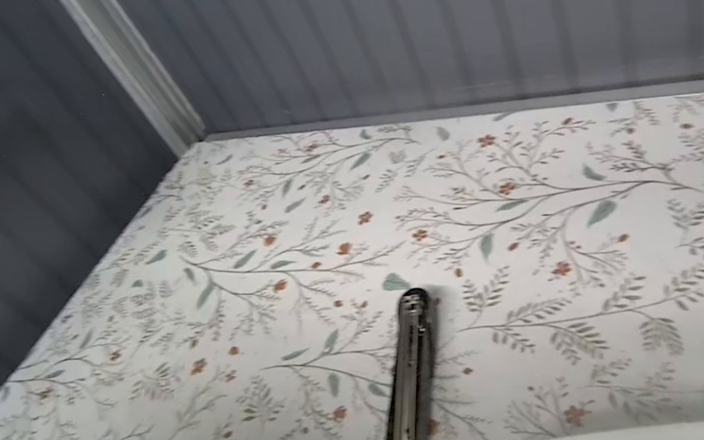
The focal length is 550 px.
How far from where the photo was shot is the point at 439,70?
0.648m

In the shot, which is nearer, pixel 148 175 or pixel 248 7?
pixel 248 7

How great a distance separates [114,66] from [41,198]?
21.2 centimetres

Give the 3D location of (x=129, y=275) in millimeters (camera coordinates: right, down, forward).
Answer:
(-278, 65, 703)

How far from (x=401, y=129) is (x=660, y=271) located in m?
0.336

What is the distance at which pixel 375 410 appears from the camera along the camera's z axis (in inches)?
16.63

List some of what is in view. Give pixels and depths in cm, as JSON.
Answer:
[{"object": "black stapler", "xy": [406, 409], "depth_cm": 37.9}]

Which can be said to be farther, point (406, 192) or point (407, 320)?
point (406, 192)

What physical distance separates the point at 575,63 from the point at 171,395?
0.508 m

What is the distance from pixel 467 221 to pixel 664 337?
0.636 feet

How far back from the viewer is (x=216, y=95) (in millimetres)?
854

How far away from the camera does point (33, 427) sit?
58.8 cm

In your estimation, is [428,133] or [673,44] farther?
[428,133]

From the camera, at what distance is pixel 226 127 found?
35.68 inches

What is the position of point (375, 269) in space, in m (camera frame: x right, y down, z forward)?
(0.021, 0.043, 0.522)

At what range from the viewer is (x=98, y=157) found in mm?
816

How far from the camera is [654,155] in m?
0.463

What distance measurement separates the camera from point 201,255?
0.663 m
